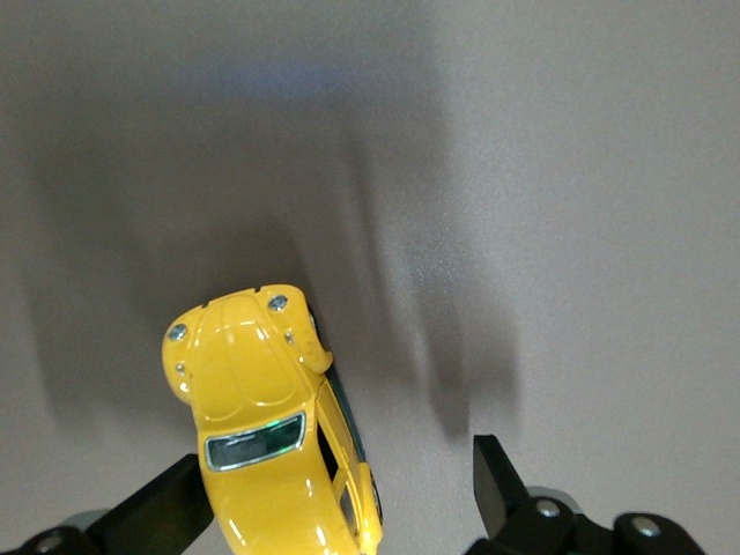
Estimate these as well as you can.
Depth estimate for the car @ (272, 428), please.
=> Roughly 12.1cm.
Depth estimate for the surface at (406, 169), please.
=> Roughly 13.2cm.
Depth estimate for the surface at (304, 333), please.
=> Roughly 12.8cm.
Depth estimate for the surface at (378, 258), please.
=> Roughly 13.8cm.
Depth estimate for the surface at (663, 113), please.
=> Roughly 13.0cm.
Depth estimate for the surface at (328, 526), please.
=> Roughly 12.1cm.
